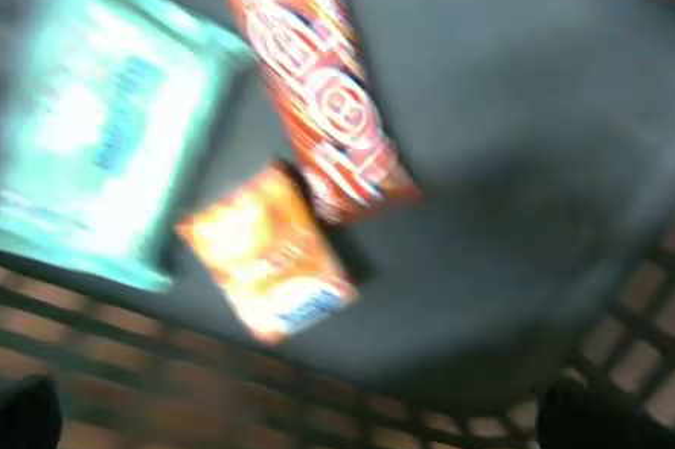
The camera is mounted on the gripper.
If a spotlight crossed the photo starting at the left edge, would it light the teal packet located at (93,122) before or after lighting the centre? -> before
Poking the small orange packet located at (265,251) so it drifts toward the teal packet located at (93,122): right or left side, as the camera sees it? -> right
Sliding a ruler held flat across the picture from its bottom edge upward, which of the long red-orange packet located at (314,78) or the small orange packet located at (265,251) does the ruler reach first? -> the small orange packet
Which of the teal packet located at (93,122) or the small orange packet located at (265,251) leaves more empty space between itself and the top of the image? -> the small orange packet
